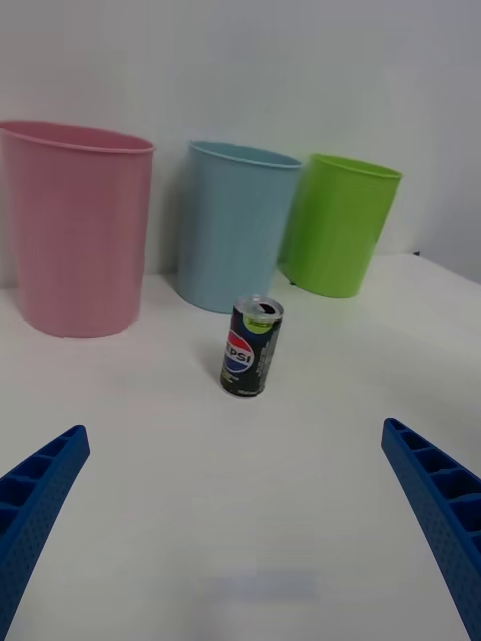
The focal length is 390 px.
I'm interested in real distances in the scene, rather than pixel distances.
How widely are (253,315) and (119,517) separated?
0.687 feet

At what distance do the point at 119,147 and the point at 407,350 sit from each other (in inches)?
19.49

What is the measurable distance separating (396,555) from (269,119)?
61.7 cm

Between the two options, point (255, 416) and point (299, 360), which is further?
point (299, 360)

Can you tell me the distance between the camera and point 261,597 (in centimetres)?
25.8

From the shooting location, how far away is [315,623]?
0.250 metres

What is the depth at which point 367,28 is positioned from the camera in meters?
0.644

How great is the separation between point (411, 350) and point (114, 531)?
48.3cm

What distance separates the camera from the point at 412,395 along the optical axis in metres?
0.489

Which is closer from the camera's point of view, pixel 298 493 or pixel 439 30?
pixel 298 493

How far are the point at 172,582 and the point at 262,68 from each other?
2.139 feet

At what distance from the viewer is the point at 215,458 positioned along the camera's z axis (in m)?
0.354

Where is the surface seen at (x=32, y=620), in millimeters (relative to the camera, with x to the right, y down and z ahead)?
(-120, 173, 226)

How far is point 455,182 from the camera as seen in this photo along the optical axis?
98.0cm

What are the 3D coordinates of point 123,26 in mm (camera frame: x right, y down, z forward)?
(-141, -363, 477)

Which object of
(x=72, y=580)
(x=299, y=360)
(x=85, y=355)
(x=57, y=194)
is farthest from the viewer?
(x=299, y=360)

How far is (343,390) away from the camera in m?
0.475

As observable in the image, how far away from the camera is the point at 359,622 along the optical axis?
255 millimetres

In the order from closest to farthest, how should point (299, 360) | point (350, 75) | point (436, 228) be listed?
point (299, 360) < point (350, 75) < point (436, 228)

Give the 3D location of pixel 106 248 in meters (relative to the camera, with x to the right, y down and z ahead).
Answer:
(-0.148, -0.083, 0.440)

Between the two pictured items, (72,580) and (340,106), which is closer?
(72,580)

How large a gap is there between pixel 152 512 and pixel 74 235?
0.939ft

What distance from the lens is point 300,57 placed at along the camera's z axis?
0.612 meters
